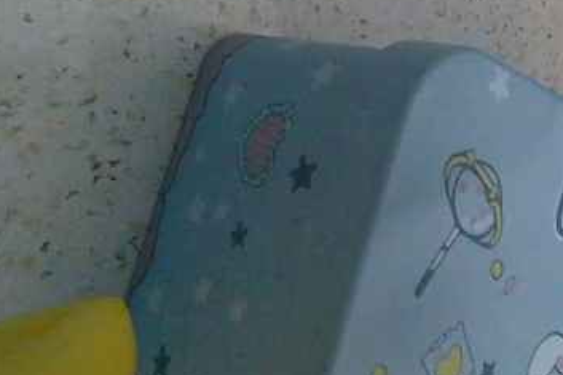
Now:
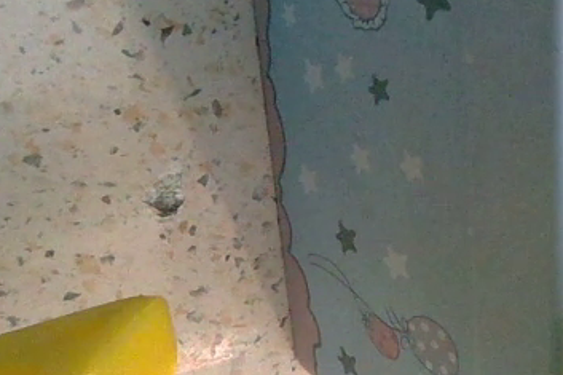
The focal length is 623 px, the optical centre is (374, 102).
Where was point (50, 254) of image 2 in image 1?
out of view
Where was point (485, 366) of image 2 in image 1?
out of view
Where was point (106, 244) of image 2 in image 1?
out of view
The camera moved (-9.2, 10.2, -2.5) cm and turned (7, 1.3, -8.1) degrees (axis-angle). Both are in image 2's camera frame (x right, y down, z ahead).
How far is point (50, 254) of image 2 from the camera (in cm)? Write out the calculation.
Same point in image 1: out of view, so can't triangulate
Depth ≈ 11.0 cm
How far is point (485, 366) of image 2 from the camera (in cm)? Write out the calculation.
Same point in image 1: out of view, so can't triangulate
Depth ≈ 9.4 cm
